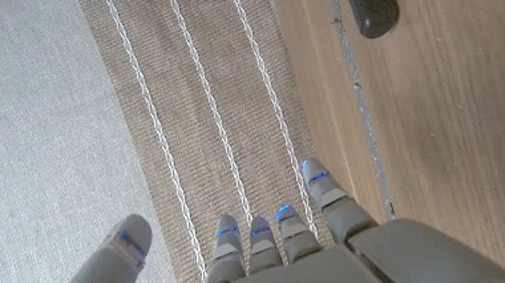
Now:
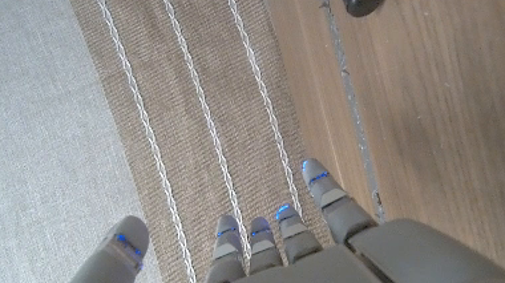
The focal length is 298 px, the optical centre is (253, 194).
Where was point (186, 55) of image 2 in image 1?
[198, 65]
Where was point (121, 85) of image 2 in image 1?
[136, 96]
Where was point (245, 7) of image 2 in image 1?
[254, 16]
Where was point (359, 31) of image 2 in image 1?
[372, 51]
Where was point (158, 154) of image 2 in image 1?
[171, 162]
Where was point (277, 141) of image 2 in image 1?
[287, 147]
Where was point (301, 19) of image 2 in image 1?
[311, 31]
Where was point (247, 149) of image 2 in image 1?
[259, 156]
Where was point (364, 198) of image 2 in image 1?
[377, 205]
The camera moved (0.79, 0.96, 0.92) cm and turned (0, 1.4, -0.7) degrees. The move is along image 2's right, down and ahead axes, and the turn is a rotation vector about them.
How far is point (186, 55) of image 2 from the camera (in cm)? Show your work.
In image 1: (198, 65)
Lens distortion: small, but non-square pixels can throw off triangulation
Estimated depth ≈ 51.0 cm
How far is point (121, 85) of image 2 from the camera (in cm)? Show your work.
In image 1: (136, 96)
Lens distortion: small, but non-square pixels can throw off triangulation
Estimated depth ≈ 50.9 cm
